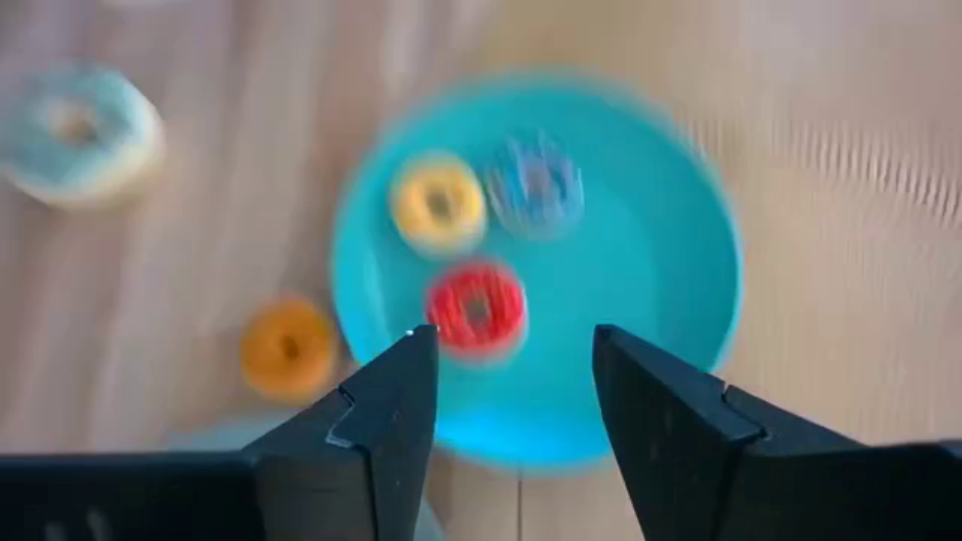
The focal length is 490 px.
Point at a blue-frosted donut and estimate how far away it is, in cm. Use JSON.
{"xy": [81, 137], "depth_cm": 26.5}
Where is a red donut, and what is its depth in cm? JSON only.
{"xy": [475, 298], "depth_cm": 24.1}
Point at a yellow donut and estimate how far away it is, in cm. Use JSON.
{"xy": [439, 209], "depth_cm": 25.2}
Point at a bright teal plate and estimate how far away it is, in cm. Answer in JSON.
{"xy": [639, 272], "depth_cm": 25.7}
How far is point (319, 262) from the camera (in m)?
0.271
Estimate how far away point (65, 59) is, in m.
0.313
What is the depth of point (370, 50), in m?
0.307
